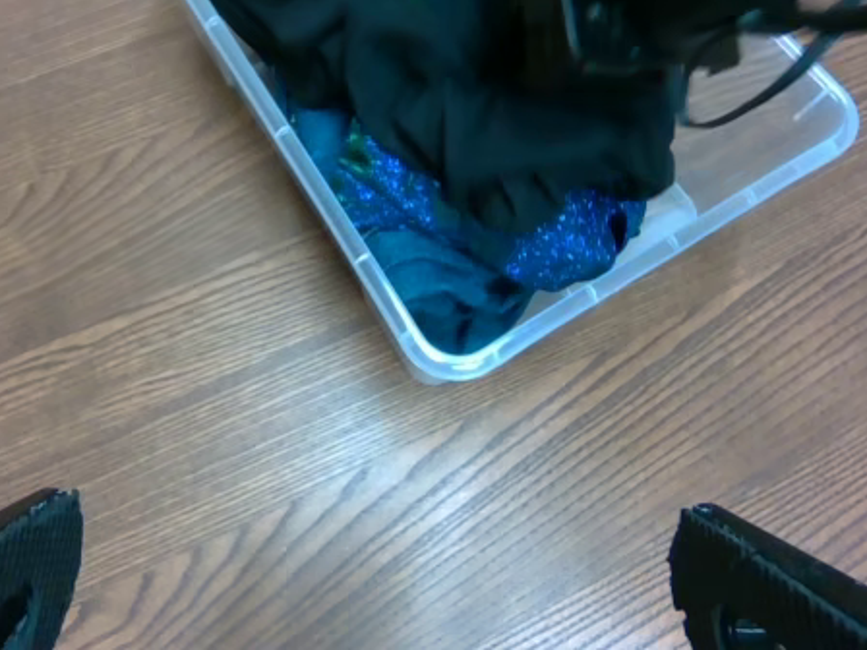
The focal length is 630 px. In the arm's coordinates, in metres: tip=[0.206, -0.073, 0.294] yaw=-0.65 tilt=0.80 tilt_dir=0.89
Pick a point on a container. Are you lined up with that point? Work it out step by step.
Container: pixel (742, 159)
Where the gripper would land if lowered vertically: (360, 524)
Gap right in the image ≈ 0.234 m
Gap up in the image ≈ 0.218 m
Image right, in the arm's axes = (cos(yaw), sin(yaw)) = (cos(-0.65), sin(-0.65)) = (0.796, -0.605)
Image up, in the arm's axes = (-sin(yaw), cos(yaw)) = (0.605, 0.796)
Move = gap right × image right + gap up × image up = 0.234 × (0.796, -0.605) + 0.218 × (0.605, 0.796) = (0.318, 0.032) m
Goal = tip + move = (0.206, -0.073) + (0.318, 0.032) = (0.524, -0.041) m
Length of the move = √(0.318² + 0.032²) = 0.320 m
Lined up (within 0.02 m)? 0.320 ≥ 0.02, so no
